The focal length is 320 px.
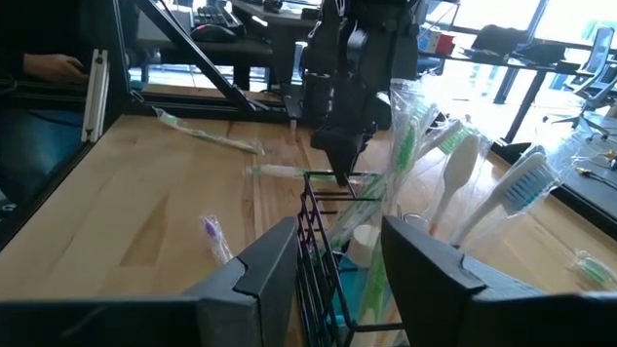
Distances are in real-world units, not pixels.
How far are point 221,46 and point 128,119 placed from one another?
0.411 metres

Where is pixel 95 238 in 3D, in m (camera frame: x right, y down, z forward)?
(-0.210, 0.064, 0.311)

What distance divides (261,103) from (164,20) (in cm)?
21.8

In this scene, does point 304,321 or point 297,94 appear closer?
point 304,321

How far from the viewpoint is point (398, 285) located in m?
0.089

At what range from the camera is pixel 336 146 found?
374 mm

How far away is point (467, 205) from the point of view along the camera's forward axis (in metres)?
0.176

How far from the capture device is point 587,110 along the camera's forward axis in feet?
11.423

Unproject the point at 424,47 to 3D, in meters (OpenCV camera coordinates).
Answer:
(0.810, -0.881, 2.180)

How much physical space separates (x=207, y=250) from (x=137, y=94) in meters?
0.375

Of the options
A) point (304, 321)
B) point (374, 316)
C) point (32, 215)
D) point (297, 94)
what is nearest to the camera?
point (374, 316)

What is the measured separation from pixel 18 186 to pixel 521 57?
10.439 feet

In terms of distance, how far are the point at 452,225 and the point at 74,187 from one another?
15.93 inches

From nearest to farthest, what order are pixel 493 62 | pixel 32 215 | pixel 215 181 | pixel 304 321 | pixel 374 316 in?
pixel 374 316 → pixel 304 321 → pixel 32 215 → pixel 215 181 → pixel 493 62

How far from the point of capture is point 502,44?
2.390m

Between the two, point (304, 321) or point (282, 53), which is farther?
point (282, 53)

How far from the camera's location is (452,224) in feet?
0.584

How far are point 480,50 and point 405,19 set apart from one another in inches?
97.96

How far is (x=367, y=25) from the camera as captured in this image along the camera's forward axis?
32.8cm

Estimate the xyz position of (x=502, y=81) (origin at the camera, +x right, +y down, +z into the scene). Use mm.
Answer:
(2103, -999, 3359)

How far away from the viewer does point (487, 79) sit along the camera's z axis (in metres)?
3.388

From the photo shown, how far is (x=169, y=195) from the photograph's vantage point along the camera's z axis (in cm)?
38.2

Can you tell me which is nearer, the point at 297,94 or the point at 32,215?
the point at 32,215
